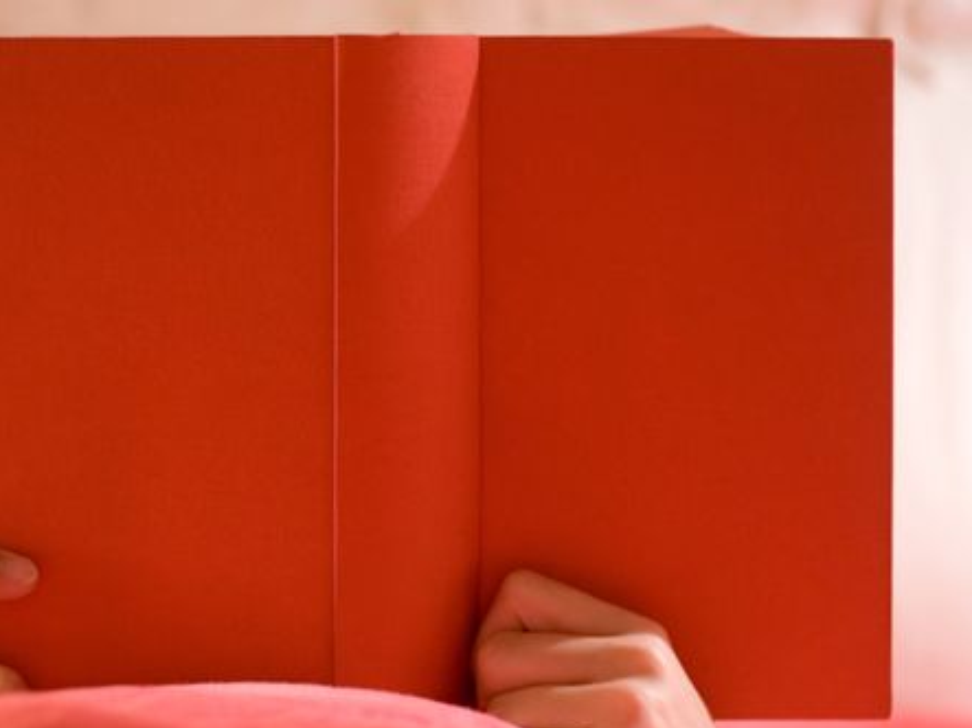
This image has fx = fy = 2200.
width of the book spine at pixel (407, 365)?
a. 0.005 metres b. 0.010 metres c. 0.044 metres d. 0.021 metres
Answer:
c.
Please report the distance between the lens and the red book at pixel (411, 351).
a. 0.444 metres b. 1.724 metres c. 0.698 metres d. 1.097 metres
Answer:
c.
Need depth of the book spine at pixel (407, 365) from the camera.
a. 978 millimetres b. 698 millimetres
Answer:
b.
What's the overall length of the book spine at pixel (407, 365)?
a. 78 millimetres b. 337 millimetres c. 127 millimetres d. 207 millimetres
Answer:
d.
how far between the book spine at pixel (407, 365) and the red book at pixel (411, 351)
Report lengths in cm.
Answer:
0.4 centimetres
